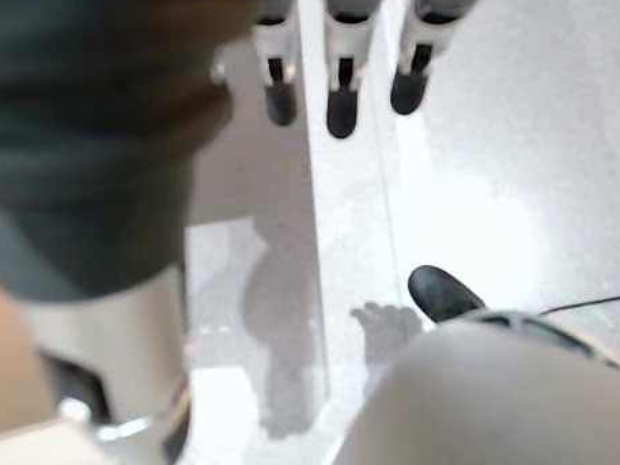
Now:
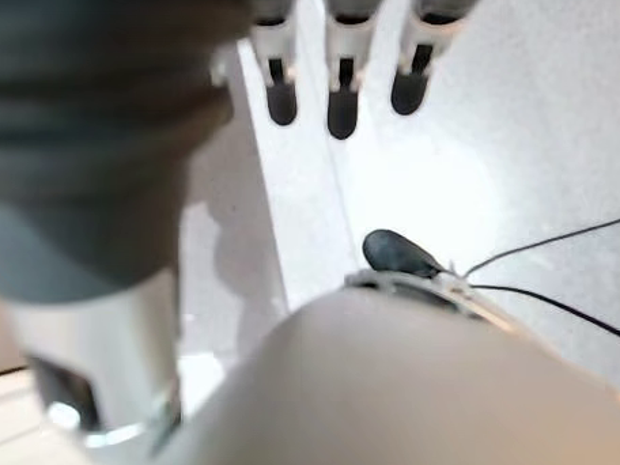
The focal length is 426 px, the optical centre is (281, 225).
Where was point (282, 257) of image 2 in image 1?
[322, 282]
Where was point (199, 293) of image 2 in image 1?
[233, 307]
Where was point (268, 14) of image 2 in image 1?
on the gripper
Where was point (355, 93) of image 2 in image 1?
on the gripper
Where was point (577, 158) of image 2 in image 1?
out of view
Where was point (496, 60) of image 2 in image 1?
[566, 109]
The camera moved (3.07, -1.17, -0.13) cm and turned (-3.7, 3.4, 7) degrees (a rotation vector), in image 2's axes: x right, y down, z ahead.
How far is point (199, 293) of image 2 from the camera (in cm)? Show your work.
Match in image 1: (233, 307)
Lens distortion: small
With the camera's turn undone = (233, 307) rotated by (3.7, -3.4, -7) degrees = (217, 286)
Disparity in x = 217 - 199 = 18 px
Pixels from centre = 217 - 281 = -64 px
Depth = (focal length * move right - pixels from centre * move ahead) / disparity = (426 * 3.07 - (-64) * (-0.13)) / 18 = (1307.82 - 8.32) / 18 = 1299.5 / 18 = 72.2 cm
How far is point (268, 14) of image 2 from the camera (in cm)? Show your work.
Match in image 1: it moves with the camera, so can't triangulate
Depth ~ 11.5 cm
